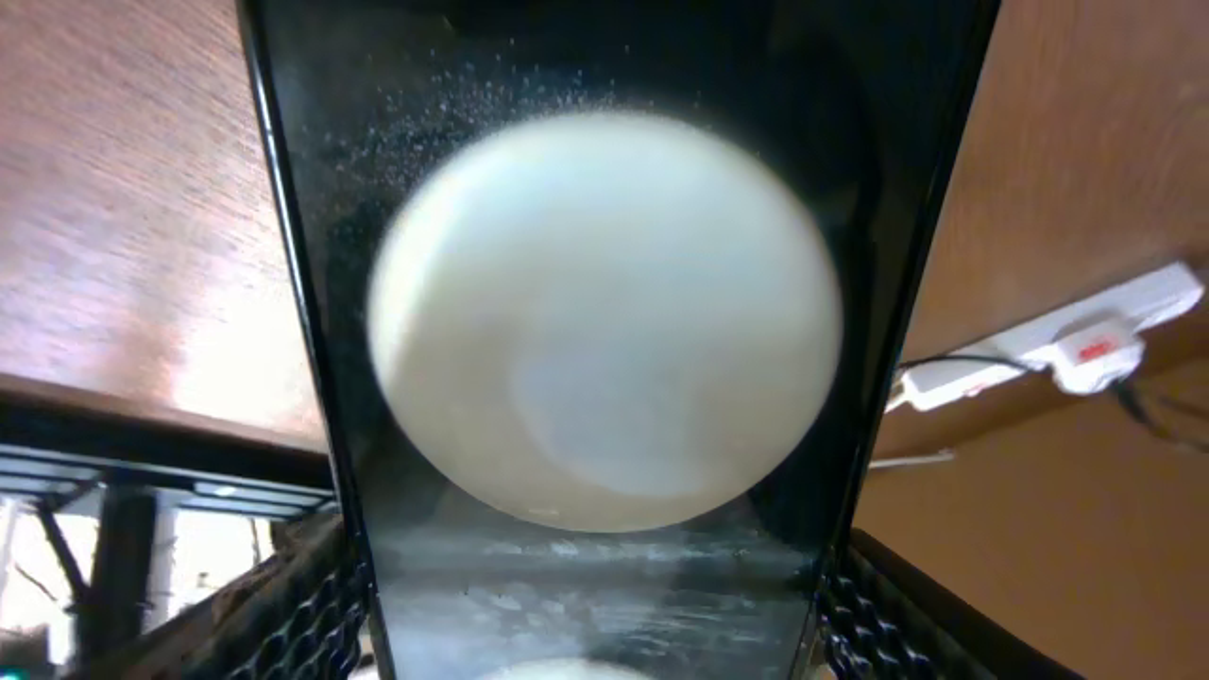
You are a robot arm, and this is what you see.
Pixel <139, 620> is 0.083 metres above the table.
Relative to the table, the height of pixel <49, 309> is 0.000 metres.
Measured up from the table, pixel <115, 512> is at 0.030 metres.
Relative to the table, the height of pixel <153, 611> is 0.078 metres.
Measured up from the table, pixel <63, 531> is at 0.034 metres.
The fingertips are 0.149 metres off the table.
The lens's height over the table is 0.167 metres.
